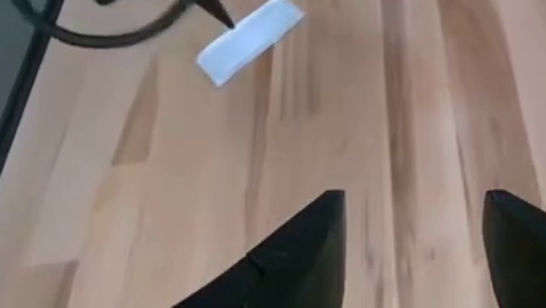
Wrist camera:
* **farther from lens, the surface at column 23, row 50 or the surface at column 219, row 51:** the surface at column 23, row 50
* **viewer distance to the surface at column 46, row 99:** 47.8 centimeters
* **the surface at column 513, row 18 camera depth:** 33.3 centimeters
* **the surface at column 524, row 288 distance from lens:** 7.9 centimeters
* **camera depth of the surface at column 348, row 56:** 37.4 centimeters
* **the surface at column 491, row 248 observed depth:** 9.4 centimeters
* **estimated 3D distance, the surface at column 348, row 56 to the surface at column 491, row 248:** 29.5 centimeters
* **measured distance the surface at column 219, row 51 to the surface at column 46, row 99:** 16.0 centimeters
